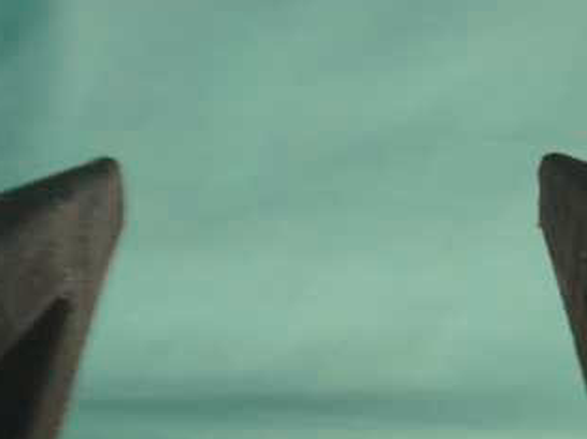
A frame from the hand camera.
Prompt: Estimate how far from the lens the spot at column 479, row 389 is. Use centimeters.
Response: ~44.6 centimeters.

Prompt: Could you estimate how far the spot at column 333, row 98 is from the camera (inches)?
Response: ~15.1 inches.

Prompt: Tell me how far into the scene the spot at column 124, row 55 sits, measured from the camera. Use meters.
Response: ~0.375 meters.

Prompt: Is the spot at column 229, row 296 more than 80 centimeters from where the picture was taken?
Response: No.

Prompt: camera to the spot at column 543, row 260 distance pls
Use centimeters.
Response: ~41.7 centimeters.

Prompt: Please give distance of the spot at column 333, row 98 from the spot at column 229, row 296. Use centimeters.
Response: ~8.3 centimeters.

